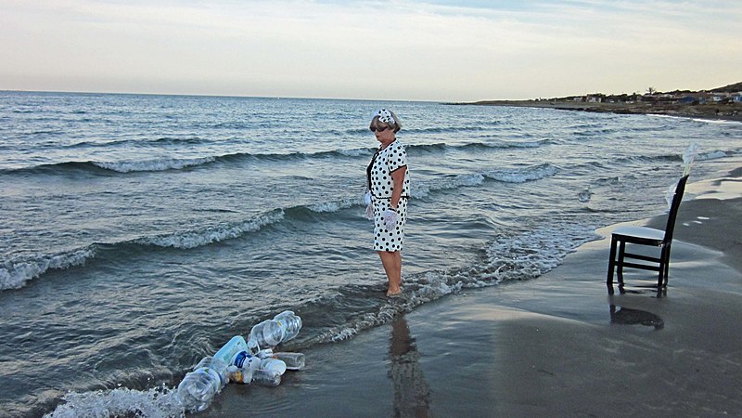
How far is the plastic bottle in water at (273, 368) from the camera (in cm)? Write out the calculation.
Edge pixels: (260, 364), (286, 370)
True size ~ 19.5 cm
Apparent size = sqrt((286 - 260)**2 + (370 - 364)**2) = 27 px
Focal length ~ 590 px
Depth = focal length * true size / apparent size = 590 * 19.5 / 27 = 426.1 cm
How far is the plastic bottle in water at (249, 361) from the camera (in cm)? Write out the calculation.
Edge pixels: (234, 360), (261, 360)
True size ~ 20.5 cm
Apparent size = 261 - 234 = 27 px
Depth = focal length * true size / apparent size = 590 * 20.5 / 27 = 448.0 cm
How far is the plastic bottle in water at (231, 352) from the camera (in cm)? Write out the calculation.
Edge pixels: (215, 359), (242, 336)
True size ~ 27.9 cm
Apparent size = sqrt((242 - 215)**2 + (359 - 336)**2) = 35 px
Depth = focal length * true size / apparent size = 590 * 27.9 / 35 = 470.3 cm
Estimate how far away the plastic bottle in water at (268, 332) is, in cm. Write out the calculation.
Edge pixels: (248, 335), (284, 335)
True size ~ 31.5 cm
Apparent size = 284 - 248 = 36 px
Depth = focal length * true size / apparent size = 590 * 31.5 / 36 = 516.2 cm
